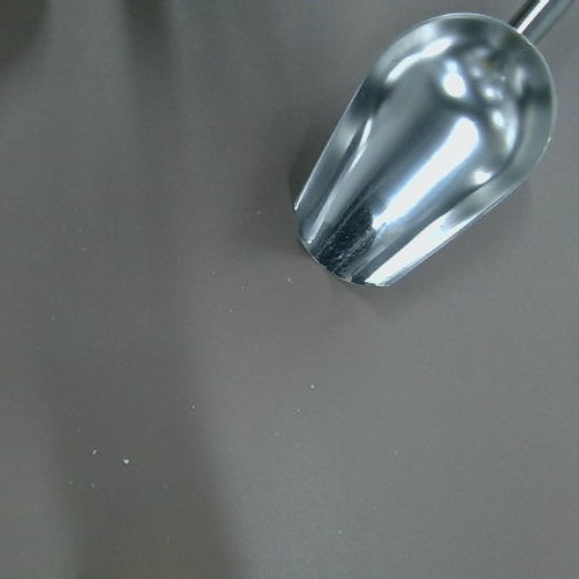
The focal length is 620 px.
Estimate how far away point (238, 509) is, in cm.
36.9
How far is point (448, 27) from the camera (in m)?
0.325
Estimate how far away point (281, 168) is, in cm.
36.3
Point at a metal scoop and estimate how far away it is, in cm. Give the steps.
Pixel: (448, 124)
Opposite edges: (367, 78), (520, 183)
Span in the image = √((520 − 367)² + (183 − 78)²) = 186 px
True span ≈ 9.9 cm
Distance = focal length × true span / span in the image = 620 × 9.9 / 186 = 33.0 cm
